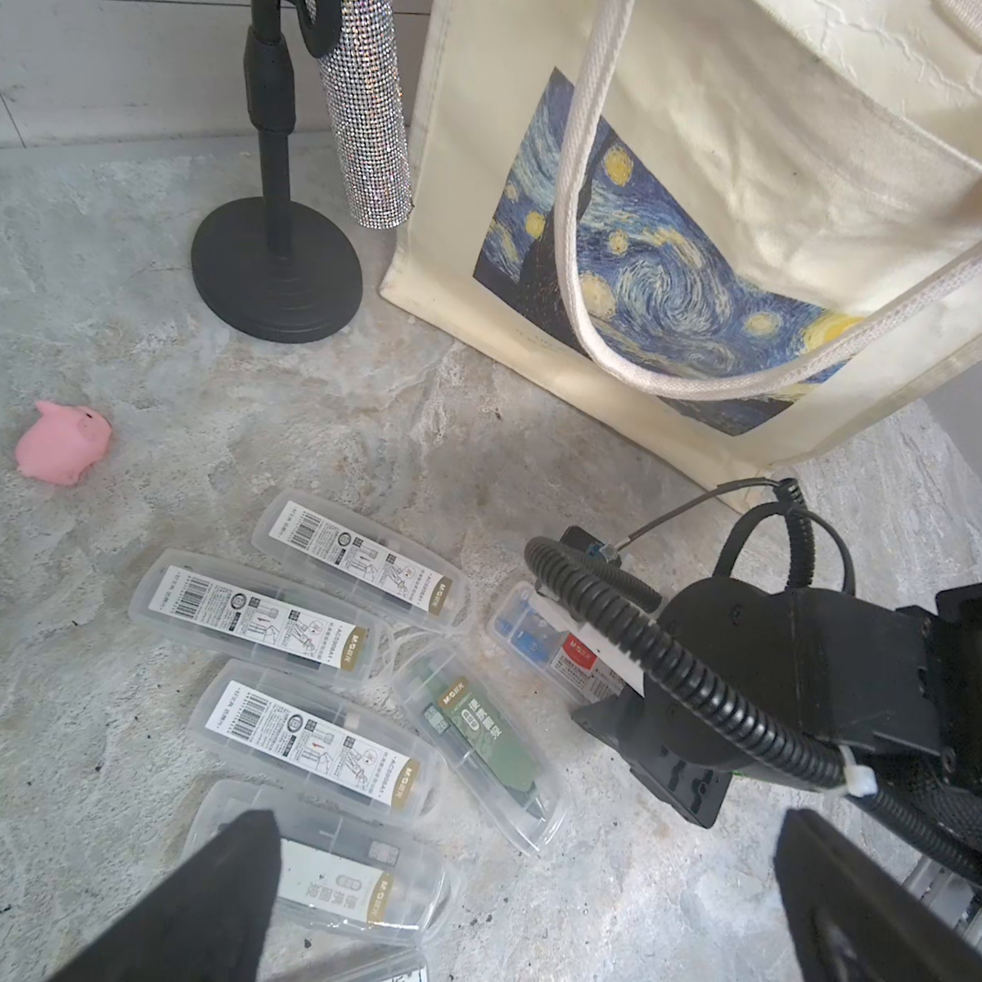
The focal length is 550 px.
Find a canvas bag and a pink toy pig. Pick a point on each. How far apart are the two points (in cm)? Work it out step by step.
Canvas bag: pixel (791, 169), depth ≈ 22.3 cm
Pink toy pig: pixel (63, 441), depth ≈ 29.4 cm
Gap in the image plane ≈ 36.9 cm
Depth gap = 29.4 - 22.3 = 7.1 cm
Total distance = √(gap in the image plane² + depth gap²) = √(36.9² + 7.1²) = 37.6 cm
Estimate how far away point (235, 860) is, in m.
0.079
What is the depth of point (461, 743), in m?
0.329
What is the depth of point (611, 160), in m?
0.271
